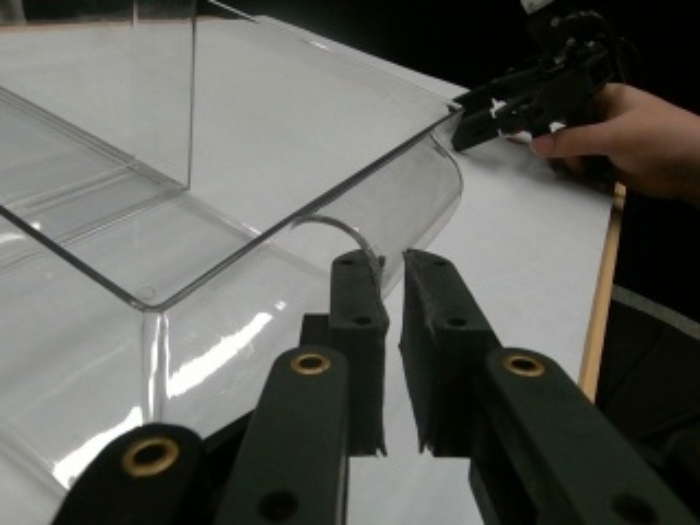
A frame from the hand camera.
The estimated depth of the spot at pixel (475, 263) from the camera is 0.282 m.
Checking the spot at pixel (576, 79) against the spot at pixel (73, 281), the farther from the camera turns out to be the spot at pixel (576, 79).
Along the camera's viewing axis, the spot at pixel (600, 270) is 0.312 m out.
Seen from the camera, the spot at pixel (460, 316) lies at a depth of 0.081 m.
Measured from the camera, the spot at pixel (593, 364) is 0.232 m away.
